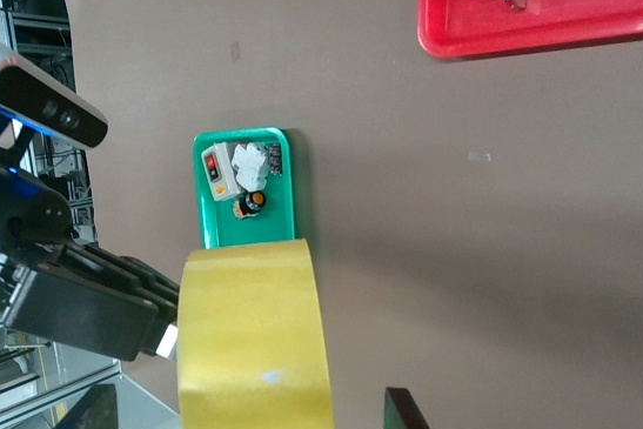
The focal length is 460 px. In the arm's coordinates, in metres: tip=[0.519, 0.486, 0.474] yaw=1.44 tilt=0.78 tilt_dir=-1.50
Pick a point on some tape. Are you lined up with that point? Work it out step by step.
Tape: pixel (253, 373)
Where the gripper would land if lowered straight down: (255, 397)
Offset right in the image ~ 0.000 m
Offset up in the image ~ 0.011 m
Image right, in the arm's axes = (cos(yaw), sin(yaw)) = (cos(1.44), sin(1.44)) = (0.130, 0.991)
Image up, in the arm's axes = (-sin(yaw), cos(yaw)) = (-0.991, 0.130)
Move = offset right * image right + offset up * image up = 0.000 * (0.130, 0.991) + 0.011 * (-0.991, 0.130) = (-0.011, 0.001) m
New position = tip + move = (0.519, 0.486) + (-0.011, 0.001) = (0.508, 0.487) m
Distance to move = sqrt((-0.011)**2 + 0.001**2) = 0.011 m
Lined up (within 0.02 m)? 0.011 < 0.02, so yes
